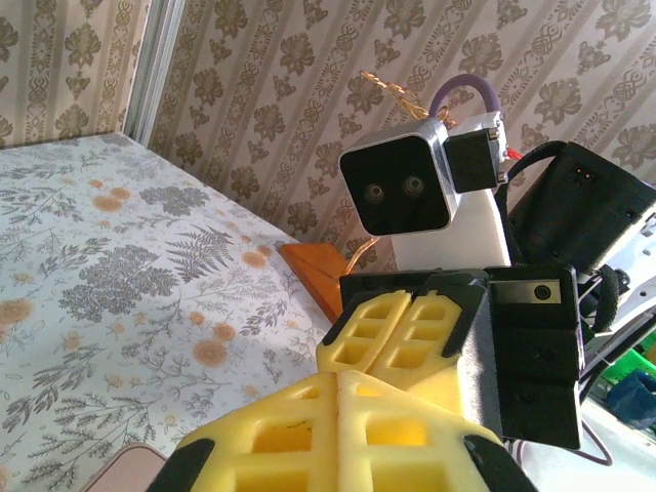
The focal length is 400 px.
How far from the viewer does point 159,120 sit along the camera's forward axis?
83.4 centimetres

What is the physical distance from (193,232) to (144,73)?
36.5 cm

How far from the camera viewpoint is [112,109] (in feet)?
2.518

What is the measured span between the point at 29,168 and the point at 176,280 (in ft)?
0.962

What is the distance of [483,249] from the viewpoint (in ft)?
0.572

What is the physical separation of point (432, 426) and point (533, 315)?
11.1cm

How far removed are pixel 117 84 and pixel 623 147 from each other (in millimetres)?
889

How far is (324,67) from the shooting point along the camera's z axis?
2.305ft

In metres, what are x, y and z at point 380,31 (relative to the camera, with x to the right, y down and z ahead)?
(0.081, -0.357, 0.656)

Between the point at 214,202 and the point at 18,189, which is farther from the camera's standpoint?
the point at 214,202

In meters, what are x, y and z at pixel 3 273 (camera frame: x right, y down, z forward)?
(-0.358, 0.029, 0.431)

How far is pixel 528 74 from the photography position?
62.3 cm

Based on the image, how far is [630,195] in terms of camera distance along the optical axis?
189 millimetres

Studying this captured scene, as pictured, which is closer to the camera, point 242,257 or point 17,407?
point 17,407

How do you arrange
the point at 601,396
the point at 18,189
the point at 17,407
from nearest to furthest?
the point at 17,407 → the point at 18,189 → the point at 601,396

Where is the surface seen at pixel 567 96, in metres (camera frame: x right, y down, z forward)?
(0.370, -0.235, 0.620)

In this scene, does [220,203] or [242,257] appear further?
[220,203]

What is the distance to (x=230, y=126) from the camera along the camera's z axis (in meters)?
0.794

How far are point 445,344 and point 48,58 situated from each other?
736mm

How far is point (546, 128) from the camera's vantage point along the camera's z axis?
0.643 meters

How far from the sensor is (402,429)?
73 millimetres

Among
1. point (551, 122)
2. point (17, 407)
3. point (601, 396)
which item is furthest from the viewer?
point (601, 396)

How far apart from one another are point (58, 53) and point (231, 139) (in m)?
0.304
